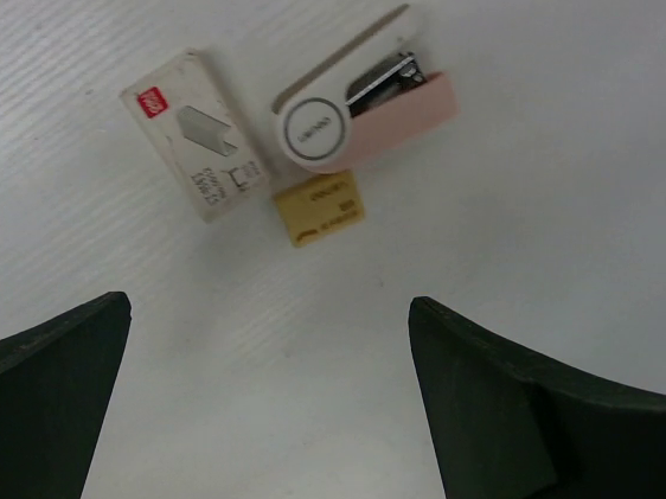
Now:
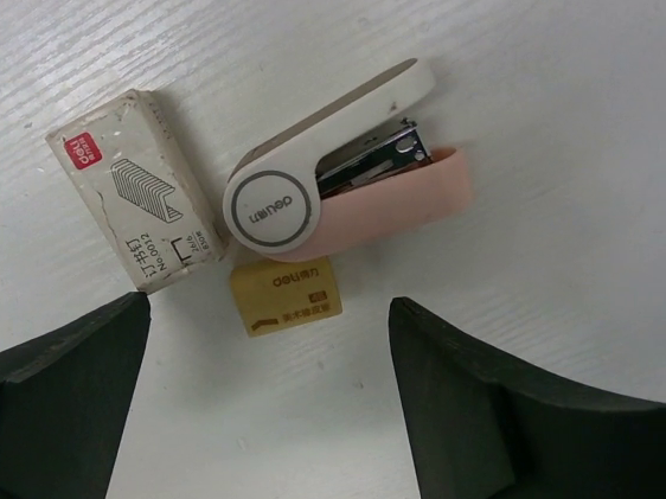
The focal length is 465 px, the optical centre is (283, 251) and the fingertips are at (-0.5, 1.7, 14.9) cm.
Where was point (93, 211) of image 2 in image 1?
[162, 154]
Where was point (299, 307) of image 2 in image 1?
[333, 216]
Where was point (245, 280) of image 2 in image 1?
[289, 199]
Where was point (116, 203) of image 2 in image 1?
[182, 144]
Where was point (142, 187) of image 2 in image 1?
[203, 128]
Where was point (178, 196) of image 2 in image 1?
[233, 132]
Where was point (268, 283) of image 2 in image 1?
[307, 199]
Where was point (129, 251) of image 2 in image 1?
[194, 185]
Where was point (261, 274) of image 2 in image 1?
[301, 192]
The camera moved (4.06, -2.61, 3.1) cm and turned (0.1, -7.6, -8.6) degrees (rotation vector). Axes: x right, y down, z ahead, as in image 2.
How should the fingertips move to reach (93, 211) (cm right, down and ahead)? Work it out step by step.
In image 1: (162, 154)
Lens distortion: small
Corrected for the turn = (162, 154) rotated by (-0.1, 7.6, 8.6) degrees = (241, 145)
Parallax in x = 241 - 93 = 148 px
Pixels from centre = 241 - 283 = -42 px
Depth = (focal length * move right - pixels from centre * move ahead) / parallax = (465 * 4.06 - (-42) * 3.1) / 148 = (1887.9 - (-130.2)) / 148 = 2018.1 / 148 = 13.6 cm
Right of the camera = (x - centre x) * depth / focal length = (93 - 283) * 13.6 / 465 = -5.6 cm
Down from the camera = (y - centre y) * depth / focal length = (211 - 251) * 13.6 / 465 = -1.2 cm
Offset = (right, down, depth) - fingertips = (-5.6, -1.2, 13.6) - (-0.5, 1.7, 14.9) = (-5.1, -2.9, -1.3) cm
Between the fingers? no
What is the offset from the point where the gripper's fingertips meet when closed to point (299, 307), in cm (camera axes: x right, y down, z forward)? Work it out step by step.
In image 1: (333, 216)
Lens distortion: small
Corrected for the turn = (333, 216) rotated by (-0.1, 7.6, 8.6) degrees = (401, 229)
Parallax in x = 401 - 299 = 102 px
Pixels from centre = 401 - 283 = 118 px
Depth = (focal length * move right - pixels from centre * move ahead) / parallax = (465 * 4.06 - 118 * 3.1) / 102 = (1887.9 - 365.8) / 102 = 1522.1 / 102 = 14.9 cm
Right of the camera = (x - centre x) * depth / focal length = (299 - 283) * 14.9 / 465 = 0.5 cm
Down from the camera = (y - centre y) * depth / focal length = (307 - 251) * 14.9 / 465 = 1.8 cm
Offset = (right, down, depth) - fingertips = (0.5, 1.8, 14.9) - (-0.5, 1.7, 14.9) = (1.0, 0.1, 0.0) cm
Between the fingers? yes
